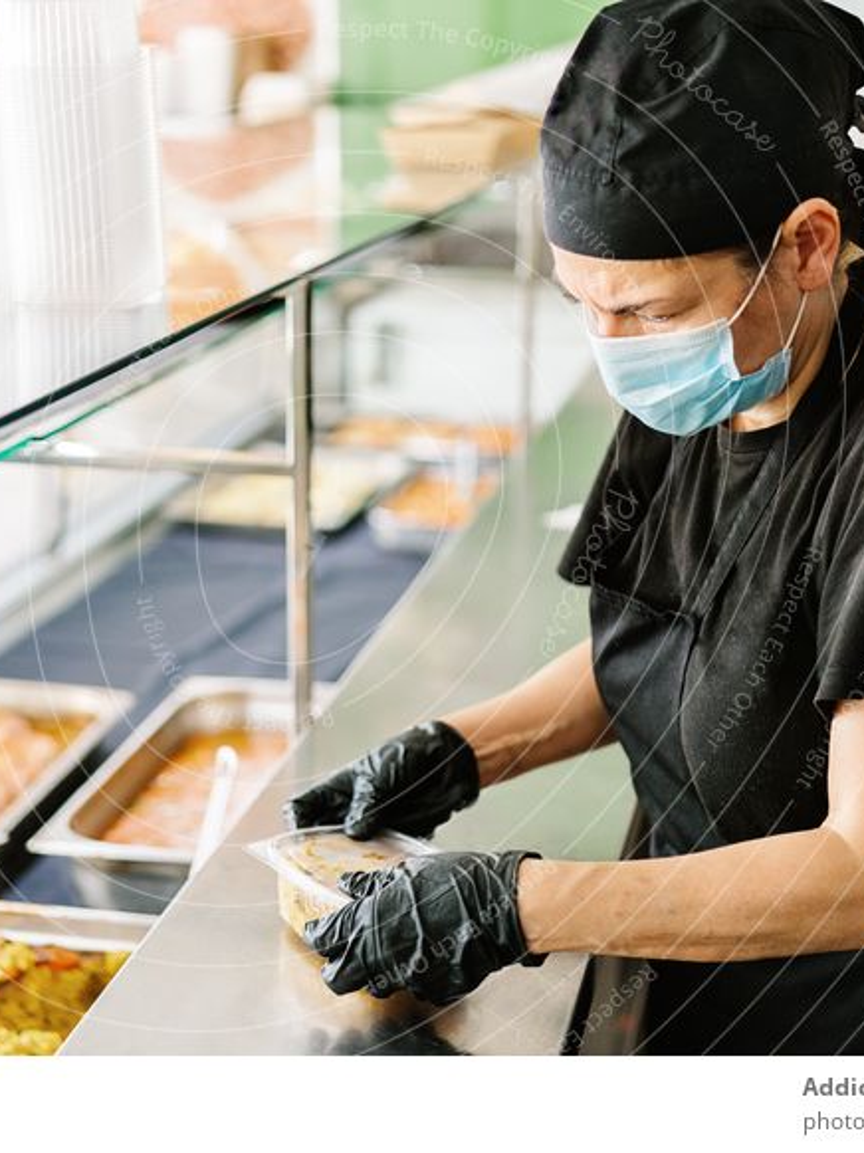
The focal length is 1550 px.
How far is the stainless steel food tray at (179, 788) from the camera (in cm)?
139.8
